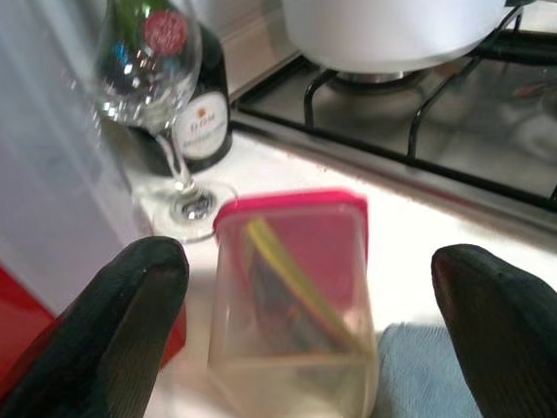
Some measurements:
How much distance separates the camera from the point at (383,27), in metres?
Looks like 0.288 m.

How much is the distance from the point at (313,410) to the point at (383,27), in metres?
Roughly 0.257 m in a straight line.

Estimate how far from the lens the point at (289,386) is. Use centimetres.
Close to 14.7 cm.

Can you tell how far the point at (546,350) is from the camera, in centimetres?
I'd estimate 6.2 cm.

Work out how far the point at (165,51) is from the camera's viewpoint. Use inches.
About 10.0 in.

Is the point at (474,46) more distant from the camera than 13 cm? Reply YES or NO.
YES

